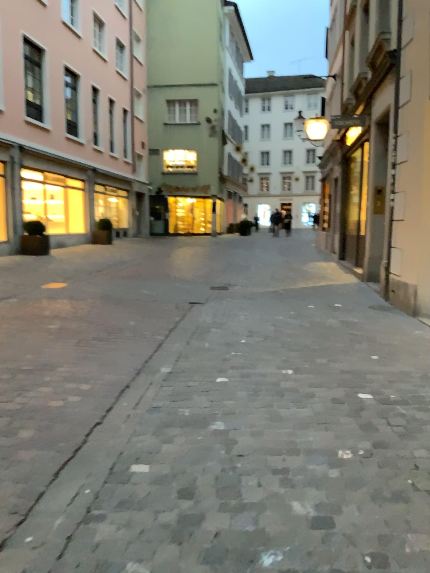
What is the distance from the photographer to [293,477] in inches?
89.6

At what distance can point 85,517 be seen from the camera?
78.7 inches

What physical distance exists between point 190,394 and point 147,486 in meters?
1.15

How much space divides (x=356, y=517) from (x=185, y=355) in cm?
244

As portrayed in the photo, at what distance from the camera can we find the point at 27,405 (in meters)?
3.09

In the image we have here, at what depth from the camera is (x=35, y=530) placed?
191 cm

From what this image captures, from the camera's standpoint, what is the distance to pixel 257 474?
2.30 metres

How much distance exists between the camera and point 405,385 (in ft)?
11.2

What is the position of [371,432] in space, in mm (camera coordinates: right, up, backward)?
(904, -870, -2729)

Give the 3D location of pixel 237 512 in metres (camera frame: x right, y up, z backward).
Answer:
(0.10, -0.98, -2.00)

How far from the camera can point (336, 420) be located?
289 centimetres

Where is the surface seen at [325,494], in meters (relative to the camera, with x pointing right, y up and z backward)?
(0.49, -0.95, -2.12)

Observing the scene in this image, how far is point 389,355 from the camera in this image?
4117mm

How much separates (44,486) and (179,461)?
0.65 m

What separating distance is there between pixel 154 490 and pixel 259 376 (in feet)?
5.44

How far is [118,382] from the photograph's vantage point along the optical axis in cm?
355
